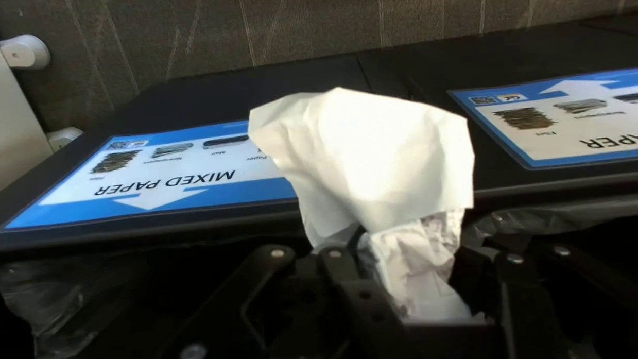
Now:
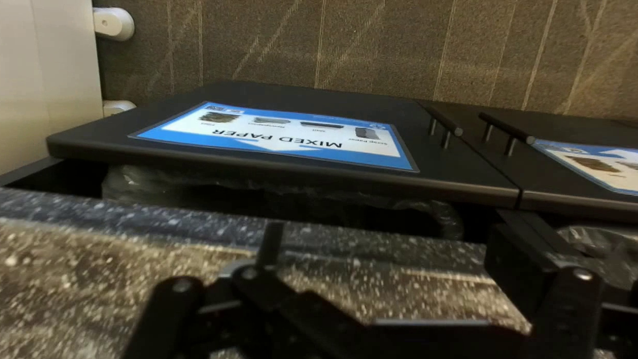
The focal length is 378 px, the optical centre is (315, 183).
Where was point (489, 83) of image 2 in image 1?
[438, 12]
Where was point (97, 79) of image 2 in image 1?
[30, 115]
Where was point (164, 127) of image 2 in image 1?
[42, 202]
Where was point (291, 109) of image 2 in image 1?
[203, 121]
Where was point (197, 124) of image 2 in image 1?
[84, 183]
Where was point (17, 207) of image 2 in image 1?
out of view
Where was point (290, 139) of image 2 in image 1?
[178, 180]
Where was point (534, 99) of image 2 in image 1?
[491, 18]
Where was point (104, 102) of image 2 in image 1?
[47, 135]
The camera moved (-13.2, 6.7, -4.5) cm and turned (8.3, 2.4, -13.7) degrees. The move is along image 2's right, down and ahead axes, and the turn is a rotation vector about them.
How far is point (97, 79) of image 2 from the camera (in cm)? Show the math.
In image 1: (30, 115)
Lens distortion: small
Without the rotation = (30, 115) rotated by (-8.3, -2.4, 13.7) degrees = (31, 101)
Shift in x = 31 − 97 = -66 px
Pixels from centre = 31 − 315 = -284 px
Depth = (focal length × move right − pixels from centre × move ahead) / shift = (378 × (-13.2) − (-284) × (-4.5)) / (-66) = (-4989.6 − 1278) / (-66) = -6267.6 / (-66) = 95.0 cm
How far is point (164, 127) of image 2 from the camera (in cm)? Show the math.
In image 1: (42, 202)
Lens distortion: small
Without the rotation = (42, 202) rotated by (-8.3, -2.4, 13.7) degrees = (13, 188)
Shift in x = 13 − 164 = -151 px
Pixels from centre = 13 − 315 = -302 px
Depth = (focal length × move right − pixels from centre × move ahead) / shift = (378 × (-13.2) − (-302) × (-4.5)) / (-151) = (-4989.6 − 1359) / (-151) = -6348.6 / (-151) = 42.0 cm
